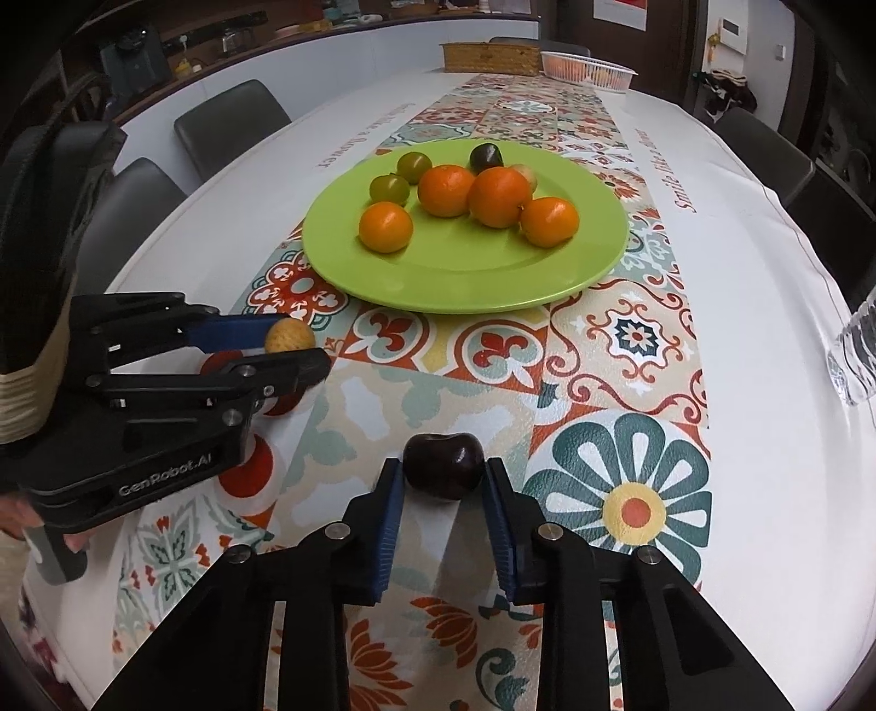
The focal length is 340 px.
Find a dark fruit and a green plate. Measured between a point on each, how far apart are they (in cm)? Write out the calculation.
Dark fruit: at (442, 465), depth ≈ 11.1 cm
Green plate: at (457, 265), depth ≈ 18.4 cm
Difference in the image plane ≈ 9.3 cm
Depth difference = 18.4 - 11.1 = 7.3 cm
Distance = √(difference in the image plane² + depth difference²) = √(9.3² + 7.3²) = 11.8 cm
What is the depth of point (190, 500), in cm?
12.8
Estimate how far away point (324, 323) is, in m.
0.176
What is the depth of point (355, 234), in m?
0.199
